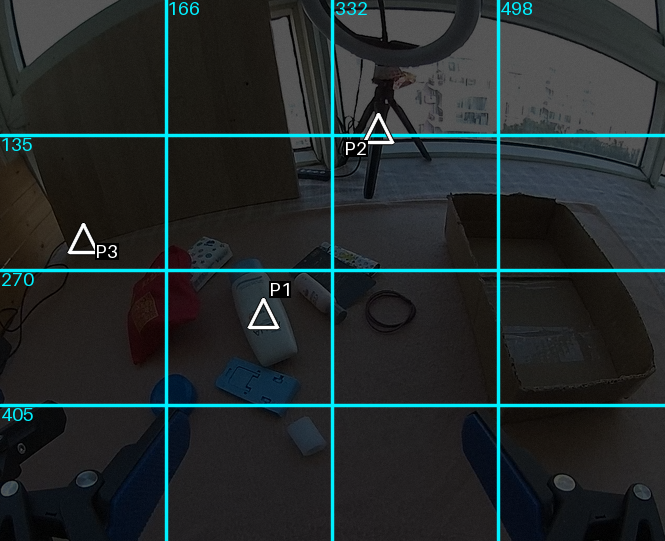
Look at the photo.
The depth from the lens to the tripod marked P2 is 47.4 centimeters.
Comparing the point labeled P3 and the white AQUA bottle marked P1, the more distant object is the point labeled P3.
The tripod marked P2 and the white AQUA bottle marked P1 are 34.2 centimeters apart.
